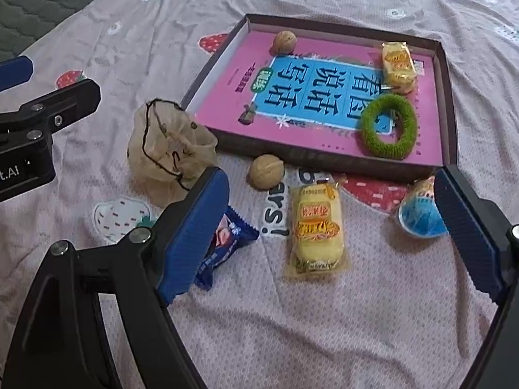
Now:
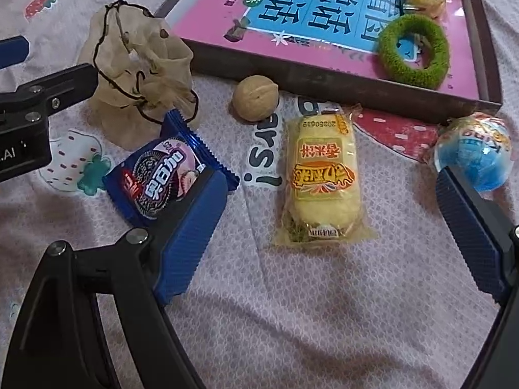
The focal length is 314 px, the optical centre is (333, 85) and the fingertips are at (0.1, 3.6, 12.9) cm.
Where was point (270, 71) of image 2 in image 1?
[276, 151]
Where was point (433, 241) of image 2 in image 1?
[400, 271]
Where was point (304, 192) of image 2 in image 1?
[305, 240]
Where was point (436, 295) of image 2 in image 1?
[402, 308]
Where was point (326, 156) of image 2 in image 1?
[319, 214]
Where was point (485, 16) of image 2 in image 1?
[451, 87]
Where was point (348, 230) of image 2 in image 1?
[336, 264]
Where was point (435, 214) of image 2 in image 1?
[402, 252]
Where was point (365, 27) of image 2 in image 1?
[350, 107]
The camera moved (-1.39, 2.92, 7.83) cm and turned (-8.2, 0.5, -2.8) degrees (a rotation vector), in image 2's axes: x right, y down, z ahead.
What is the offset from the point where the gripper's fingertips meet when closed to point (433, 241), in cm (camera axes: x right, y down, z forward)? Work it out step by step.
In image 1: (400, 271)
Lens distortion: significant, but it mostly cancels in the depth
With the camera's turn undone = (400, 271) rotated by (8.2, -0.5, 2.8) degrees = (385, 217)
Parallax in x = 385 − 433 = -48 px
Pixels from centre = 385 − 333 = 52 px
Depth = (focal length × move right − pixels from centre × move ahead) / parallax = (314 × (-1.39) − 52 × 7.83) / (-48) = (-436.46 − 407.16) / (-48) = -843.62 / (-48) = 17.6 cm
Right of the camera ≈ 6.4 cm
Down from the camera ≈ 10.0 cm
Offset = (right, down, depth) − fingertips = (6.4, 10.0, 17.6) − (0.1, 3.6, 12.9) = (6.3, 6.4, 4.7) cm
Between the fingers? no
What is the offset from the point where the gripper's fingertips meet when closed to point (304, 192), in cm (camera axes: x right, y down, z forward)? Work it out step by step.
In image 1: (305, 240)
Lens distortion: too large to triangulate
Estimated depth ≈ 16.2 cm
Right of the camera ≈ -1.6 cm
Down from the camera ≈ 5.8 cm
Offset = (right, down, depth) − fingertips = (-1.6, 5.8, 16.2) − (0.1, 3.6, 12.9) = (-1.7, 2.2, 3.3) cm
Between the fingers? no
